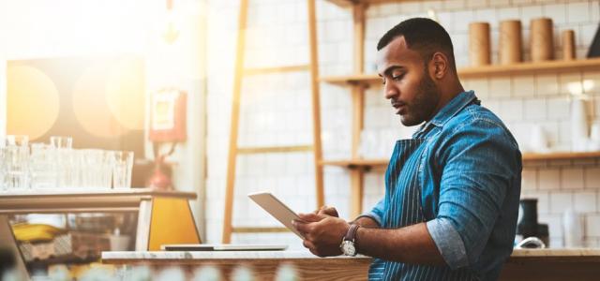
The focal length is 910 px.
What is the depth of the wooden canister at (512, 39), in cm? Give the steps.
Edges: (510, 19), (510, 64)
Real size ~ 25.8 cm
Size in pixels = 64 - 19 = 45 px
Distance from the camera = focal length * real size / size in pixels = 910 * 25.8 / 45 = 521.7 cm
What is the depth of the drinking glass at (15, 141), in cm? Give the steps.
Edges: (5, 140), (29, 141)
Real size ~ 9.4 cm
Size in pixels = sqrt((29 - 5)**2 + (141 - 140)**2) = 24 px
Distance from the camera = focal length * real size / size in pixels = 910 * 9.4 / 24 = 356.4 cm
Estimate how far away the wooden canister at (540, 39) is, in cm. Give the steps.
Edges: (540, 17), (542, 61)
Real size ~ 25.1 cm
Size in pixels = sqrt((542 - 540)**2 + (61 - 17)**2) = 44 px
Distance from the camera = focal length * real size / size in pixels = 910 * 25.1 / 44 = 519.1 cm
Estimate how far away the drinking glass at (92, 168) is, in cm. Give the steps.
Edges: (91, 149), (91, 188)
Real size ~ 15.8 cm
Size in pixels = 188 - 149 = 39 px
Distance from the camera = focal length * real size / size in pixels = 910 * 15.8 / 39 = 368.7 cm
